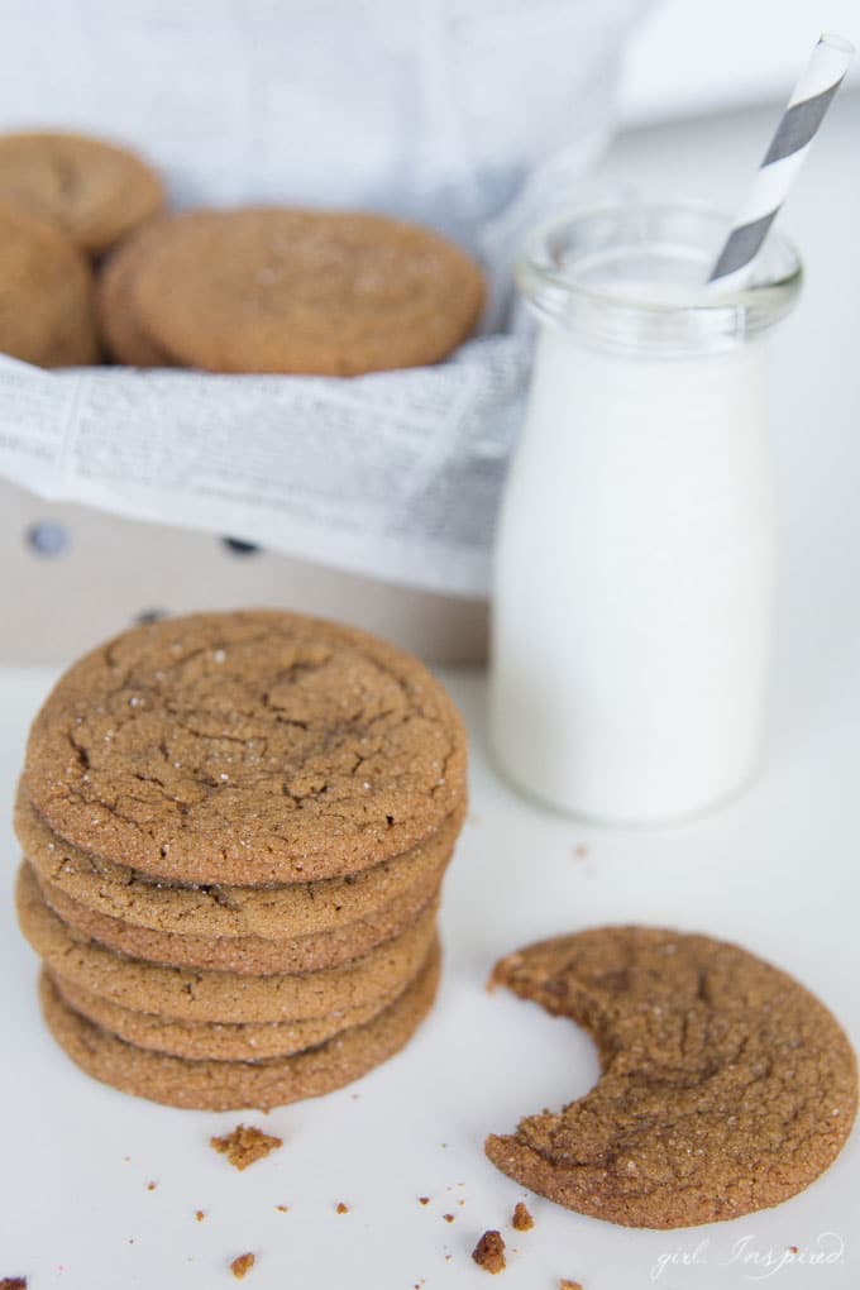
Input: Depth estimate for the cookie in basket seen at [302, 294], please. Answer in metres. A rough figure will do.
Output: The cookie in basket seen at [302, 294] sits about 0.55 metres away.
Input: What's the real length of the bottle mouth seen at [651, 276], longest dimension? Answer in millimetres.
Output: I'd say 60 millimetres.
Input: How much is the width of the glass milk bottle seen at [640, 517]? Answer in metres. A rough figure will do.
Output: About 0.06 metres, judging by the image.
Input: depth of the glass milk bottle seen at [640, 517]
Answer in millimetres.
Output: Roughly 491 millimetres.
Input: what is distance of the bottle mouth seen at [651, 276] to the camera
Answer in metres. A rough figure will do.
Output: That's 0.52 metres.
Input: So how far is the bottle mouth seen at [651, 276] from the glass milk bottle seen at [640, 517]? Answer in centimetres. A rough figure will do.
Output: Around 6 centimetres, point to point.
